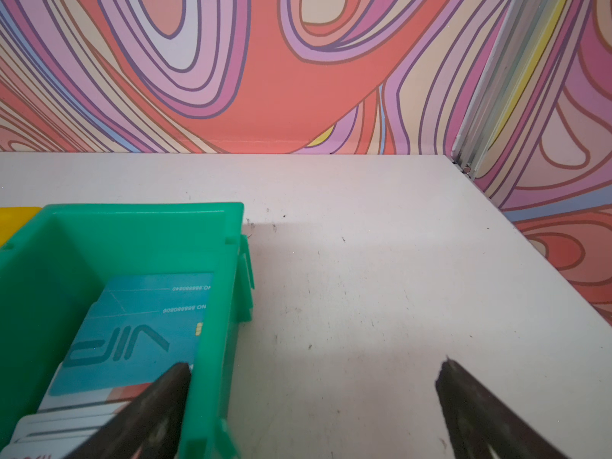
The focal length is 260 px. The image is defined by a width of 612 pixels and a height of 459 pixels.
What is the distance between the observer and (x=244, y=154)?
1.285ft

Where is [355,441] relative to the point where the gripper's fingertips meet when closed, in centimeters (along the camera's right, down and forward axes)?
(2.6, 6.3, 5.2)

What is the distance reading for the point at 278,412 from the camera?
156 mm

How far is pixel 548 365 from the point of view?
6.96 inches

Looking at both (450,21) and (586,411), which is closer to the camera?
(586,411)

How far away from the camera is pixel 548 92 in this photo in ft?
1.011

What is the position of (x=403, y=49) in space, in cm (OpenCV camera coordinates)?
(13.8, -23.7, 35.5)

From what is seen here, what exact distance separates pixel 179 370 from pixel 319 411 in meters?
0.104

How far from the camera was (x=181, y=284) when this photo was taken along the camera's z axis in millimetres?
198

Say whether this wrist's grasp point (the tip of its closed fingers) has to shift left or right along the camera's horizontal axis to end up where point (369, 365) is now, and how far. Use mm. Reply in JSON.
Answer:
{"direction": "right", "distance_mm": 41}

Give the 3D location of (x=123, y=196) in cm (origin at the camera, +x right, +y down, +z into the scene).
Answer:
(-21.3, -3.6, 30.9)

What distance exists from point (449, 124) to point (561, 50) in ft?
0.478

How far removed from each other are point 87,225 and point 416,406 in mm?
242

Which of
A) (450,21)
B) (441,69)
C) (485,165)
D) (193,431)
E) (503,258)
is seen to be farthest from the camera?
(485,165)

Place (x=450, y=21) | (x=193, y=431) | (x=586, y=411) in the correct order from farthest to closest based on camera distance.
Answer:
(x=450, y=21)
(x=586, y=411)
(x=193, y=431)

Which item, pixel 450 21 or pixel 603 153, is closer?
pixel 603 153

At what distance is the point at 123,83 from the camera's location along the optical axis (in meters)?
0.370

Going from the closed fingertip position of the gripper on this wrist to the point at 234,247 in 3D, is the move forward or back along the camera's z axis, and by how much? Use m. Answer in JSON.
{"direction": "forward", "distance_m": 0.058}

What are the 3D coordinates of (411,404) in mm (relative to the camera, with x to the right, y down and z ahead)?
(66, 103, 159)

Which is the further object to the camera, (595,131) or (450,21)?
(450,21)

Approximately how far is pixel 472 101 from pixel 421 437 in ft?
1.438

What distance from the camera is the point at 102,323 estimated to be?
0.571 ft

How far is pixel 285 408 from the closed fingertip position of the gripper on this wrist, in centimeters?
8.3

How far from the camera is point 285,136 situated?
0.422 meters

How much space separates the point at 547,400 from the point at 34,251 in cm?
33.1

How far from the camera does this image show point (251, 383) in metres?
0.167

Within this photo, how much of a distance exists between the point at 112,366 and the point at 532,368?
27.5cm
